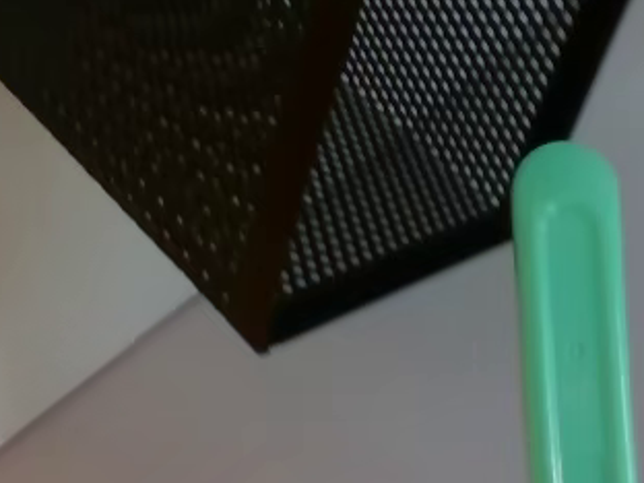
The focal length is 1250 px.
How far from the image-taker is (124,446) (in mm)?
364

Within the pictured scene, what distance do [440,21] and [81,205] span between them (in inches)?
4.99

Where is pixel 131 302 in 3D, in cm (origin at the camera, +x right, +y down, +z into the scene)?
(-5.6, 1.8, 36.6)

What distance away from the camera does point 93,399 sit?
373 millimetres

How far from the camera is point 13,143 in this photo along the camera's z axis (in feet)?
0.96

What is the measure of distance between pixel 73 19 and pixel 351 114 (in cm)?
6.1

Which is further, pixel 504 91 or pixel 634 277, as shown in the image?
pixel 634 277

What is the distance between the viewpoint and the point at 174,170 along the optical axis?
205mm

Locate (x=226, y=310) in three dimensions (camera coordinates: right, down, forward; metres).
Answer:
(-0.016, 0.011, 0.203)

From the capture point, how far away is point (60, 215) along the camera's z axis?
0.32 m

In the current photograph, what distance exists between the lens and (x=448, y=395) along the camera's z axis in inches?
14.13

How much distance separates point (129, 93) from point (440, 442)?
17.6cm

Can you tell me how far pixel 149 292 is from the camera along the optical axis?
369 mm

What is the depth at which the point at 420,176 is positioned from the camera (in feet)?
0.80

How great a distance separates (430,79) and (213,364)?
15.7 cm

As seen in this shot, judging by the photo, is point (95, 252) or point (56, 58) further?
point (95, 252)

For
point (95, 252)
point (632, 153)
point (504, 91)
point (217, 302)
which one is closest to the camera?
point (217, 302)

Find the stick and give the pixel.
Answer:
(574,372)
